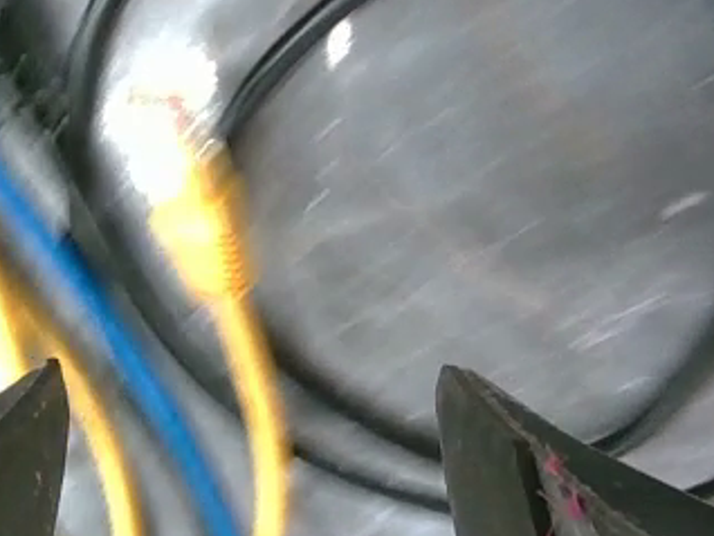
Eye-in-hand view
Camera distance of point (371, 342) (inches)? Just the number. 7.6
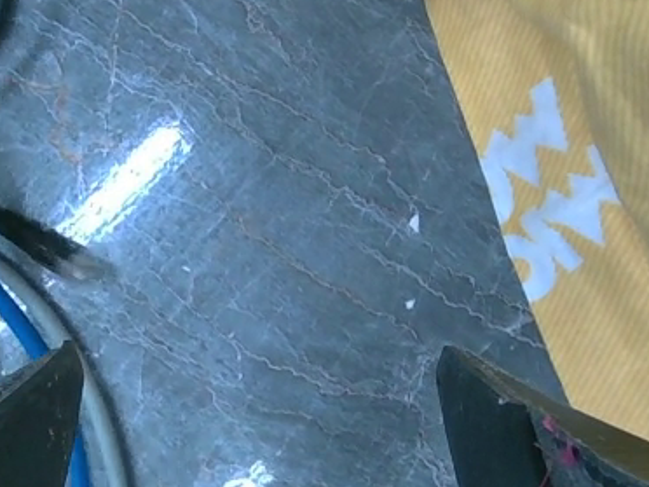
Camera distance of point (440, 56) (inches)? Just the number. 9.8
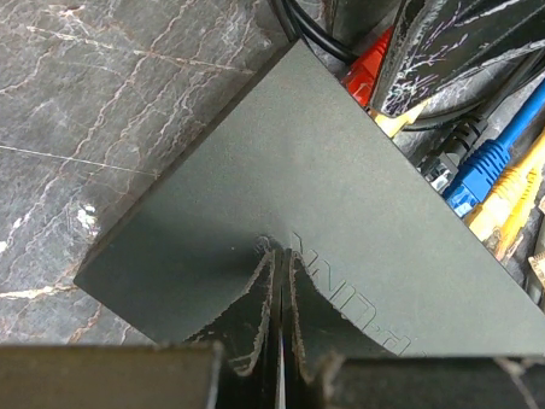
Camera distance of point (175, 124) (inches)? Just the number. 6.4
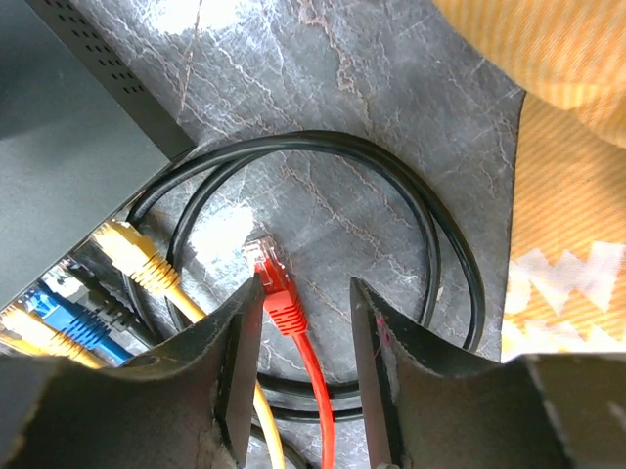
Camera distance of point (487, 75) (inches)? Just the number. 5.0
